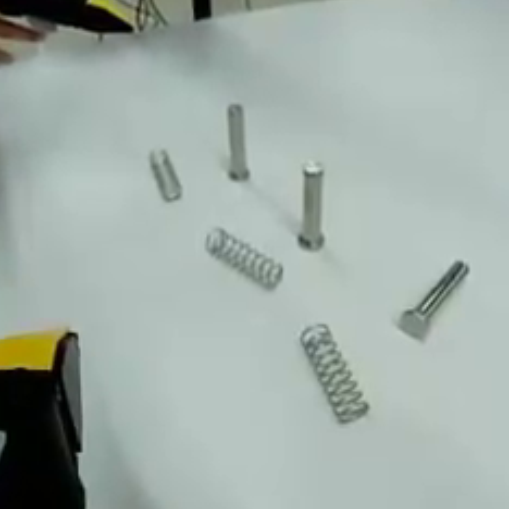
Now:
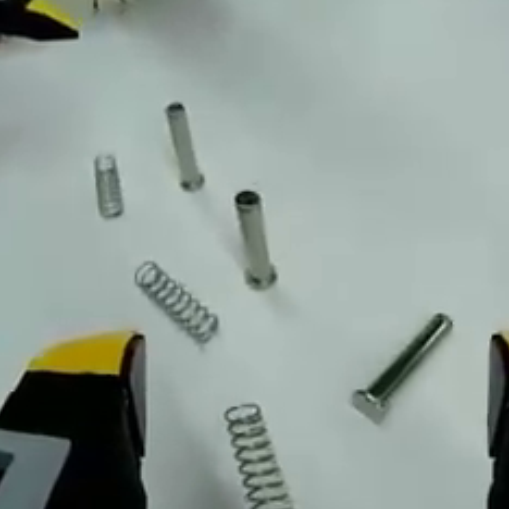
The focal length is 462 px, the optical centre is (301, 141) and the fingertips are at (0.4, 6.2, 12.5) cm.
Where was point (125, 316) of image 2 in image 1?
[192, 278]
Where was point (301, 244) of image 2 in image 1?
[340, 218]
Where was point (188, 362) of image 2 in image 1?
[259, 303]
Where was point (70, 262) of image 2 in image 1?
[139, 234]
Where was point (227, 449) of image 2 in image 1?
[303, 365]
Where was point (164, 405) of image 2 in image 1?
[239, 338]
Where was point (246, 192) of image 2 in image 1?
[312, 164]
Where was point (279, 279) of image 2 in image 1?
[326, 243]
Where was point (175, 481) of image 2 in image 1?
[253, 399]
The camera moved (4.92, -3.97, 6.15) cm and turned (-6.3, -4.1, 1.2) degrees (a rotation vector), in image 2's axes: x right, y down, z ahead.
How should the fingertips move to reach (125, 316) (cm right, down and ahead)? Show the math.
Same point in image 1: (192, 278)
Lens distortion: too large to triangulate
Depth by eye ≈ 21.2 cm
Right of the camera ≈ -9.1 cm
Down from the camera ≈ 9.0 cm
Offset = (right, down, depth) - fingertips = (-9.1, 9.0, 21.2) - (0.4, 6.2, 12.5) = (-9.5, 2.8, 8.7) cm
Between the fingers? no
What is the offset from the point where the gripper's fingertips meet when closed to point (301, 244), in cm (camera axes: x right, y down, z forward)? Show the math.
Same point in image 1: (340, 218)
Lens distortion: small
Corrected for the turn = (340, 218) rotated by (6.3, 4.1, -1.2) degrees = (374, 166)
Disparity in y = 166 - 244 = -78 px
Pixels from centre = 166 - 141 = 25 px
Depth = (focal length · move down - pixels from centre · move ahead) / disparity = (462 · (-3.97) - 25 · 6.15) / (-78) = (-1834.14 - 153.75) / (-78) = -1987.89 / (-78) = 25.5 cm
Right of the camera = (x - centre x) · depth / focal length = (301 - 301) · 25.5 / 462 = 0.0 cm
Down from the camera = (y - centre y) · depth / focal length = (244 - 141) · 25.5 / 462 = 5.7 cm
Offset = (right, down, depth) - fingertips = (0.0, 5.7, 25.5) - (0.4, 6.2, 12.5) = (-0.4, -0.5, 13.0) cm
Between the fingers? no
